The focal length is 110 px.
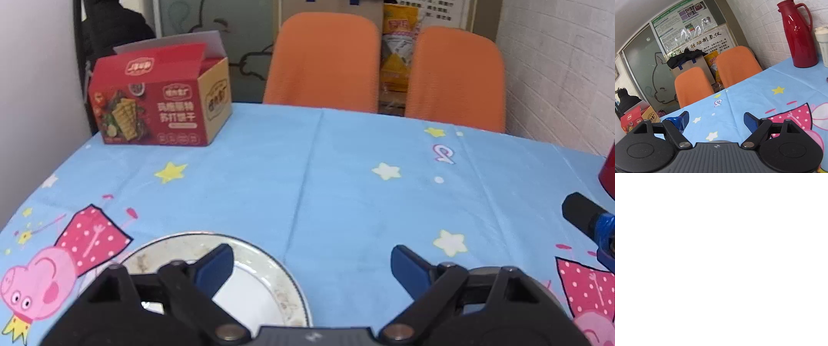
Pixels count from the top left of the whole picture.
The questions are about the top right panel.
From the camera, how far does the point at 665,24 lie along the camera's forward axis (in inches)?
47.11

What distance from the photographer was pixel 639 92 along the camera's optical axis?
5.032 ft

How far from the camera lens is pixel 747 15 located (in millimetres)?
903

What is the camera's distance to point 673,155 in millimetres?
44

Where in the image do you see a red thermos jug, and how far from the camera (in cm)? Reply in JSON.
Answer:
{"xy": [801, 35], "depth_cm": 32.0}

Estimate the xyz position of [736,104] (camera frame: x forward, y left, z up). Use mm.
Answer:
(379, -54, -63)

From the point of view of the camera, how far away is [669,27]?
4.004 feet

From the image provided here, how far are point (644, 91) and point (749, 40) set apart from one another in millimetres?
1835

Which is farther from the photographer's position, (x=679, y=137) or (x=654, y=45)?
(x=654, y=45)

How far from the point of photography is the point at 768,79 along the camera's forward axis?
435 millimetres

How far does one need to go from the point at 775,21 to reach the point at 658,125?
79.2cm

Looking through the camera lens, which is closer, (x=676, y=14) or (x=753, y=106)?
(x=753, y=106)

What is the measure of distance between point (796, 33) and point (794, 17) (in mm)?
70

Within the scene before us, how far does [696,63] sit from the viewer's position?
4.063 feet

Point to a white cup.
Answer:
(826, 46)

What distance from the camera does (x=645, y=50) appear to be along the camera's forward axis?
131.8 centimetres

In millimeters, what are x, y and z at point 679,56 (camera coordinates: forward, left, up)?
(1236, 516, 368)

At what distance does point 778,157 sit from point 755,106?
29.0 cm

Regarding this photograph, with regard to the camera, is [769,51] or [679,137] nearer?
[679,137]
